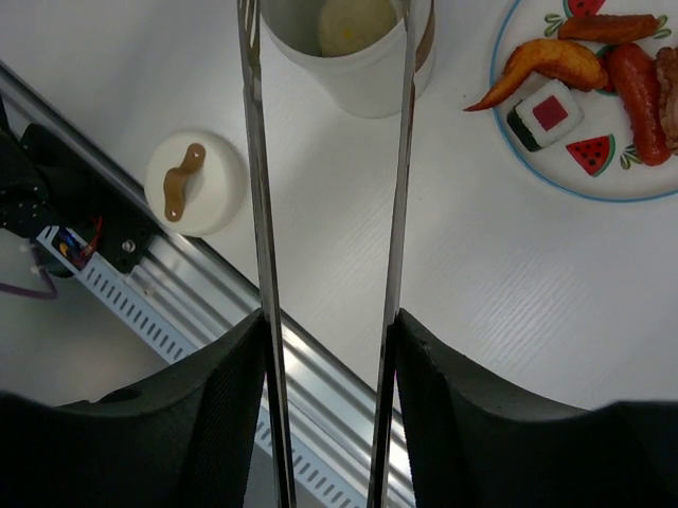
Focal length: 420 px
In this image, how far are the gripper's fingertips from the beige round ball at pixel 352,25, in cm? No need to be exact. ~24 cm
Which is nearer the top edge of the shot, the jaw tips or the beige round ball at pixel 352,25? The beige round ball at pixel 352,25
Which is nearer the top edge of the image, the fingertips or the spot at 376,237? The spot at 376,237
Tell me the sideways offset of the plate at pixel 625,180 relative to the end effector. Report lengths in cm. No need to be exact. 24 cm to the right
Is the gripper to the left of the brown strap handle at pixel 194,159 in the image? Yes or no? No
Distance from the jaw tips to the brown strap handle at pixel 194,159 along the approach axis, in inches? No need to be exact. ~10 in
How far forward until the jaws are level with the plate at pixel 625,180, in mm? ~182 mm
